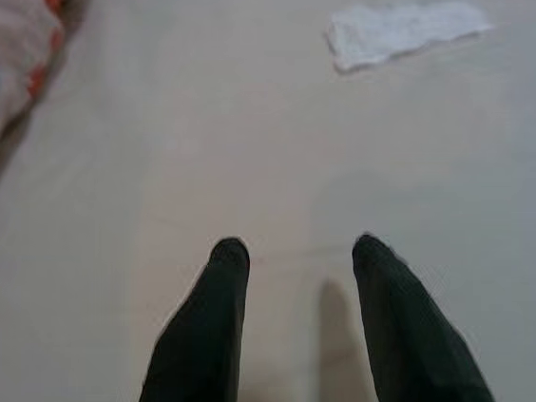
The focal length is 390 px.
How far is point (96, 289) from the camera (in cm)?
16.5
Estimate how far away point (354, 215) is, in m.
0.160
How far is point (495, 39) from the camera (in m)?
0.211
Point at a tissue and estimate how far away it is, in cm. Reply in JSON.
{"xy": [401, 32], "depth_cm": 23.2}
